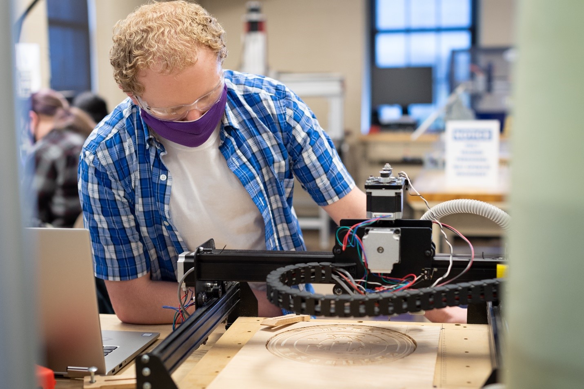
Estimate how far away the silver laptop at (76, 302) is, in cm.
92.2
